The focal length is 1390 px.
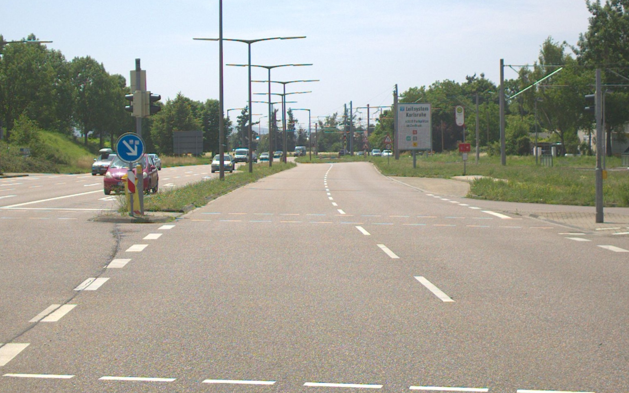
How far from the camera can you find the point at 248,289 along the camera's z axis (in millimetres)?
15741

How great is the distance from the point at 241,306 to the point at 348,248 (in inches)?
326

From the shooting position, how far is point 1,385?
9.24m

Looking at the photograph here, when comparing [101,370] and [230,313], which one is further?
[230,313]

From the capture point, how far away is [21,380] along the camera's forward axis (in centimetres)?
933

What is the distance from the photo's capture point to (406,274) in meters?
17.8

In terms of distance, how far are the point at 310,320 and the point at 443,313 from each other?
1.35 m

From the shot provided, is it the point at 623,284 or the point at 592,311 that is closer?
the point at 592,311

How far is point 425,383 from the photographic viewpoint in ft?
30.7

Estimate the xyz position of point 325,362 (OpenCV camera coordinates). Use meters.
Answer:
(0.08, 1.20, 10.18)

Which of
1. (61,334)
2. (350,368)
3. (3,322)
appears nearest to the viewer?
(350,368)

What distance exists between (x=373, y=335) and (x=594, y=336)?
1.88 meters

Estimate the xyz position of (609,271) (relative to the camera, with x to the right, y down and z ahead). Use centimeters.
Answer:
(386, 98, 1828)

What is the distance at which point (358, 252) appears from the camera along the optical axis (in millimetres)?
21213

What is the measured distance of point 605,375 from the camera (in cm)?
966

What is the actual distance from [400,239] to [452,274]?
6988 mm

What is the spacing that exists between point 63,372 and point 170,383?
0.91 meters

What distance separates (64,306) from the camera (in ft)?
45.4

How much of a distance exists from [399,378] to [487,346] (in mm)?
1804

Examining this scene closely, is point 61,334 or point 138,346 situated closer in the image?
point 138,346

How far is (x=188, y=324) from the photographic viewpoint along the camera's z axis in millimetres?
12455

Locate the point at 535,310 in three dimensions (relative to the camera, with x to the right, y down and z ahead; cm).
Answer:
(215, 110, 1359)

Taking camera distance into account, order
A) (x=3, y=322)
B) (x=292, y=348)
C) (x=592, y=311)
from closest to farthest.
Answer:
(x=292, y=348) < (x=3, y=322) < (x=592, y=311)
